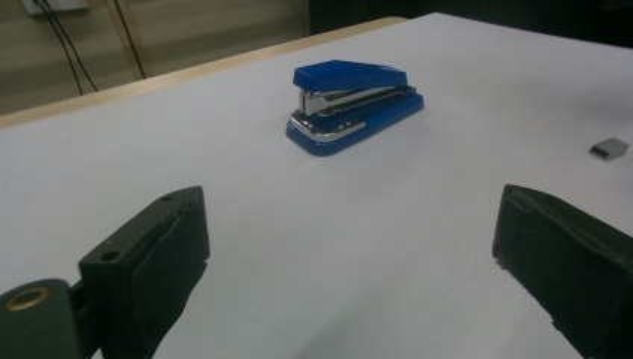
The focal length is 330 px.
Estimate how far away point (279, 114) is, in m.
0.312
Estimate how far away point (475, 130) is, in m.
0.283
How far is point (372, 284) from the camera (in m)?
0.169
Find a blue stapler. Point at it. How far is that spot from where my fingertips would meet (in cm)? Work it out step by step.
Where the fingertips would meet: pixel (344, 201), depth ≈ 11.4 cm
Blue stapler: pixel (357, 96), depth ≈ 27.5 cm
Ahead = object depth − fingertip depth = 27.5 − 11.4 = 16.1 cm
Right of the fingertips ≈ 2.5 cm
Down from the fingertips ≈ -7.8 cm
Distance = √(ahead² + right² + down²) = √(16.1² + 2.5² + (-7.8)²) = 18.1 cm
